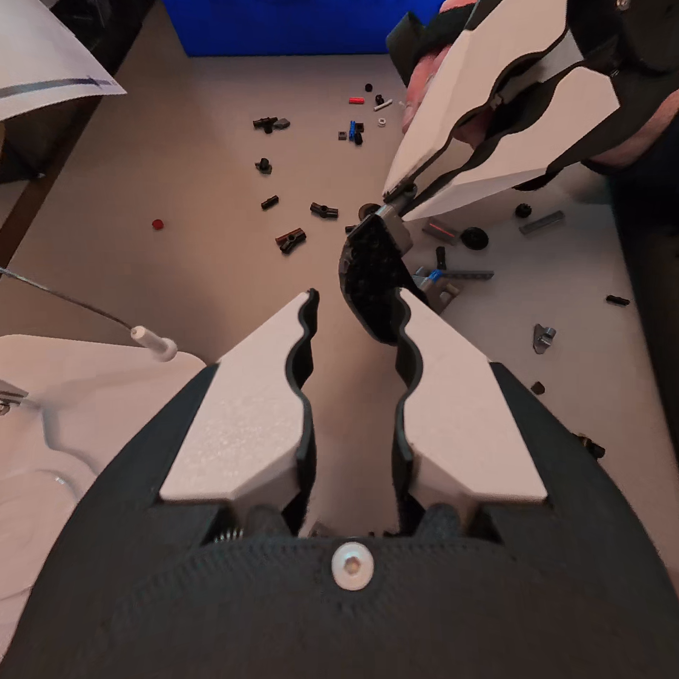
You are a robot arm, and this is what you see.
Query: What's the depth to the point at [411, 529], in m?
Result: Roughly 0.215 metres from the viewpoint.
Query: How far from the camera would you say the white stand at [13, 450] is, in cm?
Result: 22.0 centimetres from the camera.
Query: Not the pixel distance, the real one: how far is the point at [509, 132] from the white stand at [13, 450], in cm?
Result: I get 31.7 centimetres.
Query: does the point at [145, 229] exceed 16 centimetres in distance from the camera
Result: Yes
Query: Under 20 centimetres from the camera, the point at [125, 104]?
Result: No
